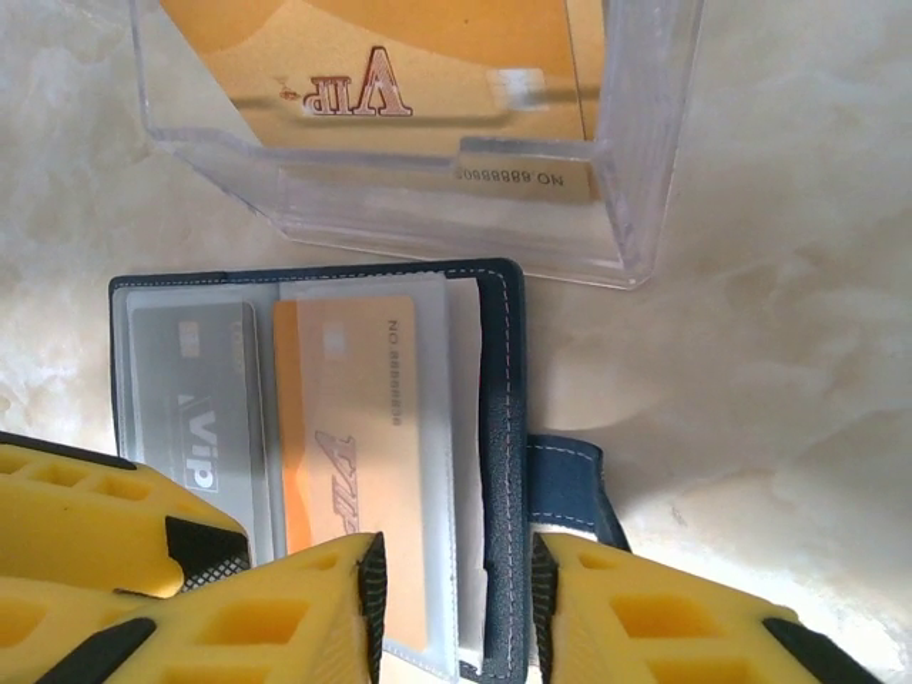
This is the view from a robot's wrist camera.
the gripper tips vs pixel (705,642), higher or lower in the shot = Higher.
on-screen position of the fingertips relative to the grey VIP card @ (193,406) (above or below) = Below.
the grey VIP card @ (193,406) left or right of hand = Left.
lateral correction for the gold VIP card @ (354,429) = Left by 2.6 centimetres.
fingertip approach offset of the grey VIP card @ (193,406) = 7.8 centimetres.
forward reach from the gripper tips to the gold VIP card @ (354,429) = 4.8 centimetres.
